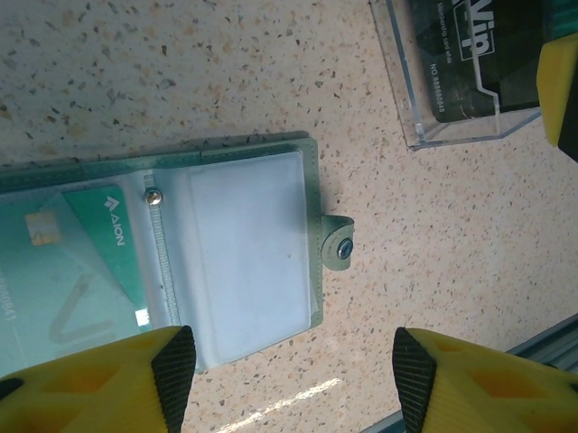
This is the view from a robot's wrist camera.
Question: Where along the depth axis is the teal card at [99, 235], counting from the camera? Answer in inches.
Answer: Its depth is about 4.9 in.

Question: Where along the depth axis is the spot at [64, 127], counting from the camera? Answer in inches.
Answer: Its depth is about 4.8 in.

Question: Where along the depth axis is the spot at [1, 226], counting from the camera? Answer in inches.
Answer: Its depth is about 4.3 in.

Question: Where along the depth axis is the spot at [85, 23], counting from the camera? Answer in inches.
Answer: Its depth is about 4.6 in.

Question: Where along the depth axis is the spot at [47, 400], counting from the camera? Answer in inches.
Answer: Its depth is about 2.2 in.

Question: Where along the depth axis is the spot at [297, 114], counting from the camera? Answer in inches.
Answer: Its depth is about 6.6 in.

